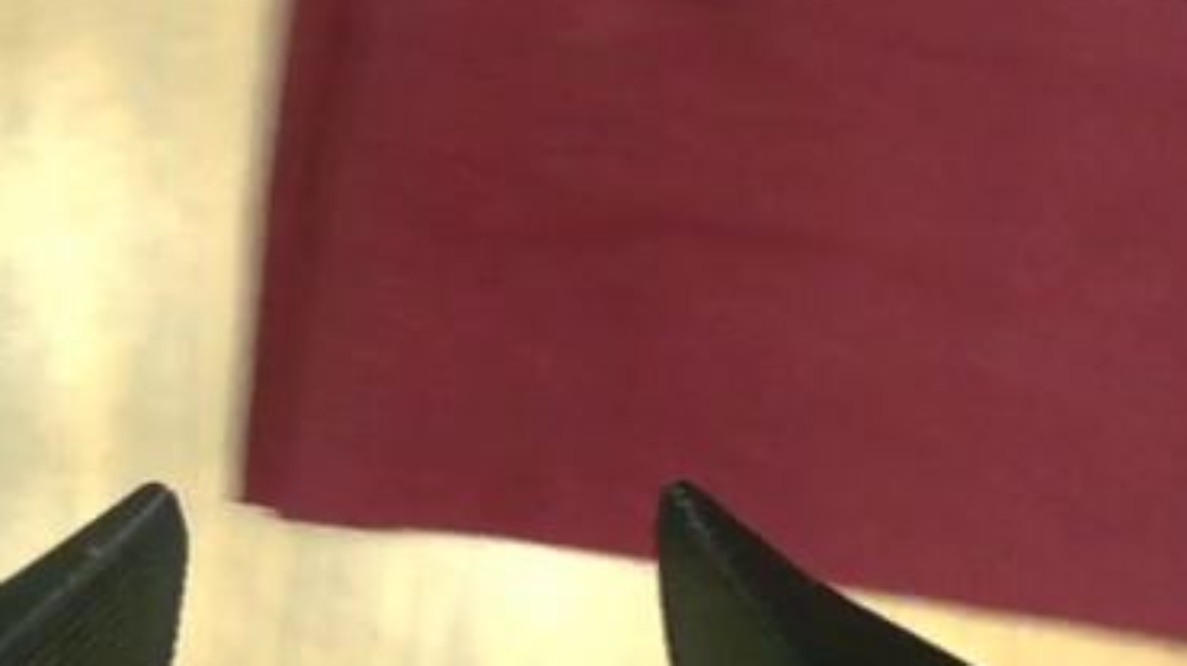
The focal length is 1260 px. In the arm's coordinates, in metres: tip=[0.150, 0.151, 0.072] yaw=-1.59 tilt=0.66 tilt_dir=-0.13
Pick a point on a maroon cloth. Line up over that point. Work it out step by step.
Maroon cloth: pixel (884, 36)
Where the gripper would land: (396, 395)
Gap right in the image ≈ 0.078 m
Gap up in the image ≈ 0.056 m
Image right, in the arm's axes = (cos(yaw), sin(yaw)) = (cos(-1.59), sin(-1.59)) = (-0.019, -1.000)
Image up, in the arm's axes = (-sin(yaw), cos(yaw)) = (1.000, -0.019)
Move = gap right × image right + gap up × image up = 0.078 × (-0.019, -1.000) + 0.056 × (1.000, -0.019) = (0.055, -0.079) m
Goal = tip + move = (0.150, 0.151) + (0.055, -0.079) = (0.205, 0.072) m
Length of the move = √(0.055² + (-0.079)²) = 0.096 m
Lined up already (within 0.02 m)? 0.096 ≥ 0.02, so no
